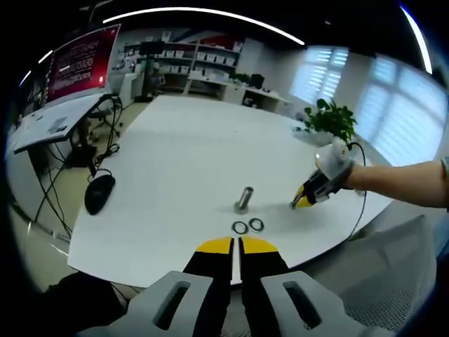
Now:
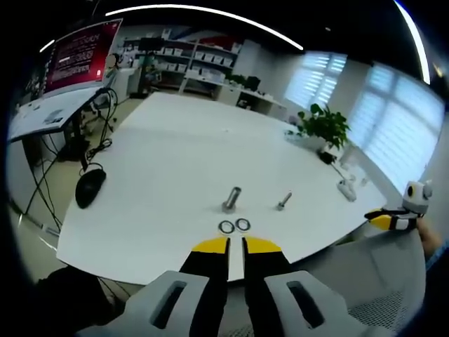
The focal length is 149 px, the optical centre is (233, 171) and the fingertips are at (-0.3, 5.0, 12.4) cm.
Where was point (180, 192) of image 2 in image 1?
[191, 194]
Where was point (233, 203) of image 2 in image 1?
[246, 203]
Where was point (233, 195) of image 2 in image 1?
[245, 195]
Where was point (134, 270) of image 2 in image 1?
[143, 273]
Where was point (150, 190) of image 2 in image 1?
[160, 194]
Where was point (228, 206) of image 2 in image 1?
[240, 206]
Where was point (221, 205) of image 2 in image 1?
[233, 205]
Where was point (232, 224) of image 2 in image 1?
[246, 224]
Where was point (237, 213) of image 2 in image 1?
[250, 213]
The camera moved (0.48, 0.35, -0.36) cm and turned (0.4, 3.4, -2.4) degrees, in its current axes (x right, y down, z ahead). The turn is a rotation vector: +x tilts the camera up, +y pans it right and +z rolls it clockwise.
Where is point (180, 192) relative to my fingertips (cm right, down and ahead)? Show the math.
In image 1: (191, 194)
Lens distortion: small
With the camera's turn undone = (191, 194) rotated by (-0.4, -3.4, 2.4) degrees = (180, 194)
Parallax in y = 194 − 192 = 2 px, too small to triangulate
Depth ≈ 33.4 cm
Right of the camera ≈ -12.5 cm
Down from the camera ≈ 5.0 cm
From the fingertips = (right, down, depth) − fingertips = (-12.5, 5.0, 33.4) − (-0.3, 5.0, 12.4) = (-12.2, 0.0, 21.0) cm
Is that point where the fingertips would close? no
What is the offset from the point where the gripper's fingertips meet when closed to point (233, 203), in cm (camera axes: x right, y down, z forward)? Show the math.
In image 1: (246, 203)
Lens distortion: small
With the camera's turn undone = (246, 203) rotated by (-0.4, -3.4, 2.4) degrees = (236, 204)
Parallax in x = 236 − 233 = 3 px, too small to triangulate
Depth ≈ 32.8 cm
Right of the camera = (x − centre x) × depth ÷ focal length = (233 − 233) × 32.8 ÷ 149 = 0.0 cm
Down from the camera = (y − centre y) × depth ÷ focal length = (203 − 171) × 32.8 ÷ 149 = 7.0 cm
From the fingertips = (right, down, depth) − fingertips = (0.0, 7.0, 32.8) − (-0.3, 5.0, 12.4) = (0.3, 2.0, 20.4) cm
Is that point where the fingertips would close? no
